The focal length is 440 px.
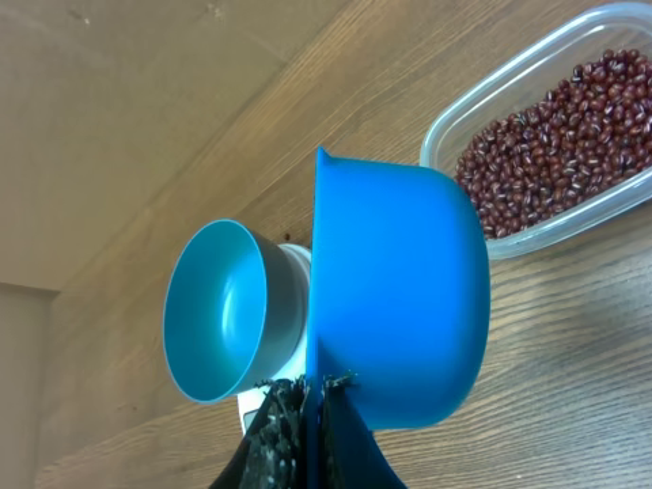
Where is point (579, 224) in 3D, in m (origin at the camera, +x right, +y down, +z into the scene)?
(0.140, -0.011, 0.245)

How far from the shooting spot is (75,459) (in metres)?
0.762

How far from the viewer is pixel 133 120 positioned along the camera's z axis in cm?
61.7

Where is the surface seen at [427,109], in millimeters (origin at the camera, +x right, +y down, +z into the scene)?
(94, -126, 410)

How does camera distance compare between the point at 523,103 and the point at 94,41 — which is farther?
the point at 94,41

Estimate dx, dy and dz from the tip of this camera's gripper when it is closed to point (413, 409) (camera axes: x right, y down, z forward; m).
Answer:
(0.022, 0.005, 0.010)

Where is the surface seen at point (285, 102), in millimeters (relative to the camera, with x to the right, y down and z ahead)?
(-51, -182, 564)

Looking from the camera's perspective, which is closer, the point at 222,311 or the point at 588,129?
the point at 588,129

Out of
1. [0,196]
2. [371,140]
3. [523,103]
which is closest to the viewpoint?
[523,103]

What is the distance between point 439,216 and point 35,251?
0.940 m

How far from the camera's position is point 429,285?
0.103 m

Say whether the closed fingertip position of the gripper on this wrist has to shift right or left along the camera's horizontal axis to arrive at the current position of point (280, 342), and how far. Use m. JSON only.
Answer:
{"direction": "left", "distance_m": 0.037}

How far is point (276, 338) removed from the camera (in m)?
0.363

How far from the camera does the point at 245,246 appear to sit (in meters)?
0.448

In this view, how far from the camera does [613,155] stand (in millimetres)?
256

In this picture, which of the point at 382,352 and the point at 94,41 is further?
the point at 94,41

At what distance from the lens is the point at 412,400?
0.338ft

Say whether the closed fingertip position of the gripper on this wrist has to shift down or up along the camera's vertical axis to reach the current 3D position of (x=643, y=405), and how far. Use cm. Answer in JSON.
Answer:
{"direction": "down", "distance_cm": 6.0}

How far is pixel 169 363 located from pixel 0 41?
0.405 metres

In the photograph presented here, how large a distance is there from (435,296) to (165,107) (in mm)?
600

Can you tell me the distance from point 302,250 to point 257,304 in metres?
0.073

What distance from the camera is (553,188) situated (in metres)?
0.273

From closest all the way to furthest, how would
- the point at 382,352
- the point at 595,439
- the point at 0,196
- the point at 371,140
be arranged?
the point at 382,352
the point at 595,439
the point at 371,140
the point at 0,196

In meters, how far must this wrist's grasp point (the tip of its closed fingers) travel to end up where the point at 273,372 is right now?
0.304

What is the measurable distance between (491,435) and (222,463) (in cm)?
32.1

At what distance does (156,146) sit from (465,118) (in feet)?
1.668

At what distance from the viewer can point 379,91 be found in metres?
0.457
